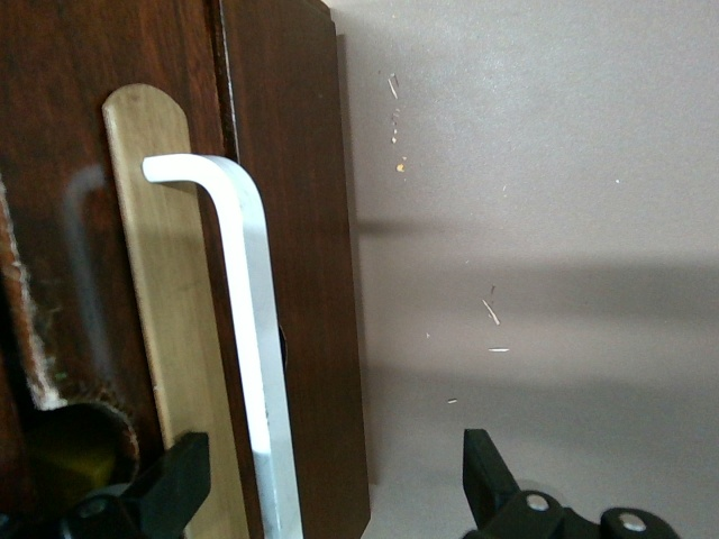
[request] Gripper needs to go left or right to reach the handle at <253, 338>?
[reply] left
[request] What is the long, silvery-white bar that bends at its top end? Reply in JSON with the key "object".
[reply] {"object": "handle"}
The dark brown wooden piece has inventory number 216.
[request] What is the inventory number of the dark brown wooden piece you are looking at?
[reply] Its inventory number is 216.
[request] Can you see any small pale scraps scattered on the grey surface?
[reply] Yes, a few small pale scraps are scattered on it.
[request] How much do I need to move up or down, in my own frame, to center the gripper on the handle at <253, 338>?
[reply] up 1.8 inches
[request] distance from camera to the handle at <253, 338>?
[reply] 4.9 inches
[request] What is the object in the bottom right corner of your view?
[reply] It is a black gripper finger with round metal fasteners on it.
